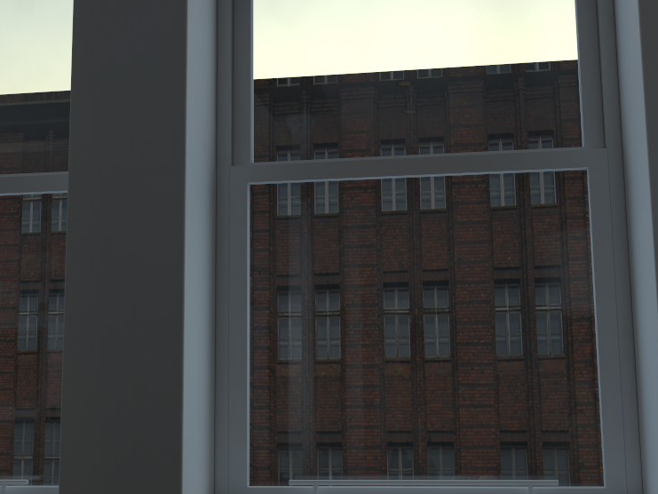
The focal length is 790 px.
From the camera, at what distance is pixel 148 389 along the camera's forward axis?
2.47m

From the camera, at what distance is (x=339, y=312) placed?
2.75m

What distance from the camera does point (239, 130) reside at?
2930mm

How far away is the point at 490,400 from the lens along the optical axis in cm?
262

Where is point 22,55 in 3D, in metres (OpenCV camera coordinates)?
(-1.19, -0.74, 3.12)

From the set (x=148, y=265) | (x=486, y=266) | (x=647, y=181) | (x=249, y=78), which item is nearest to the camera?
(x=647, y=181)

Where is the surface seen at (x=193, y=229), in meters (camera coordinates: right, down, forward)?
(-0.45, -0.06, 2.60)

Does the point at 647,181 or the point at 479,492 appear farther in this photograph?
the point at 479,492

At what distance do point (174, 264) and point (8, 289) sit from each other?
0.83 metres

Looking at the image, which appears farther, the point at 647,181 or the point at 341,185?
the point at 341,185

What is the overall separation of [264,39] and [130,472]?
1609 millimetres

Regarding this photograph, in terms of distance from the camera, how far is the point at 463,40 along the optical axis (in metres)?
2.86

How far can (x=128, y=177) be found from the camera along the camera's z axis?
8.46 ft

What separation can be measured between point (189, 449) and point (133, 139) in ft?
3.32

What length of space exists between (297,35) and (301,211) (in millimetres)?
678

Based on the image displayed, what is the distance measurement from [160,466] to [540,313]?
4.37 ft

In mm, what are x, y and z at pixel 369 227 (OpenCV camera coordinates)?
(144, -67, 2772)

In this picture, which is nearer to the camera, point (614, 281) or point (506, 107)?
point (614, 281)

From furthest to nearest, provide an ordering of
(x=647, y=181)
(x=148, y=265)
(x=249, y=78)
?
(x=249, y=78) → (x=148, y=265) → (x=647, y=181)

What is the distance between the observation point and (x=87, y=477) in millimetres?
2457

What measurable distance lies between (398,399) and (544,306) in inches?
23.2

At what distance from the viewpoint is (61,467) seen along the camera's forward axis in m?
2.47

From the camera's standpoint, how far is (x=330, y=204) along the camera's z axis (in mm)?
2807
